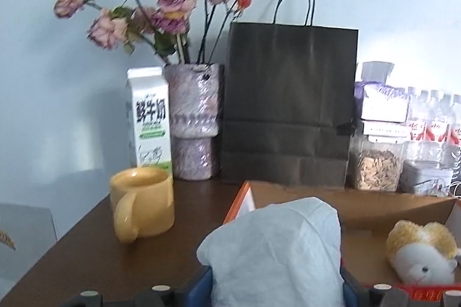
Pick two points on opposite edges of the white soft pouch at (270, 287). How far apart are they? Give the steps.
True size ≈ 5.0 cm
Opposite edges: (212, 299), (340, 274)
Size in the image = √((340 - 212)² + (299 - 274)²) = 130 px
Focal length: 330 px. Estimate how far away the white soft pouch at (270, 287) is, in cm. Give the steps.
Depth = focal length · true size / size in the image = 330 · 5.0 / 130 = 12.7 cm
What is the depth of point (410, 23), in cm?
65.0
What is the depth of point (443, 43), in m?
0.66
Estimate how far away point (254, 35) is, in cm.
58.8
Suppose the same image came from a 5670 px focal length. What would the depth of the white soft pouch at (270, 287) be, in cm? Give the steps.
Depth = focal length · true size / size in the image = 5670 · 5.0 / 130 = 218.1 cm
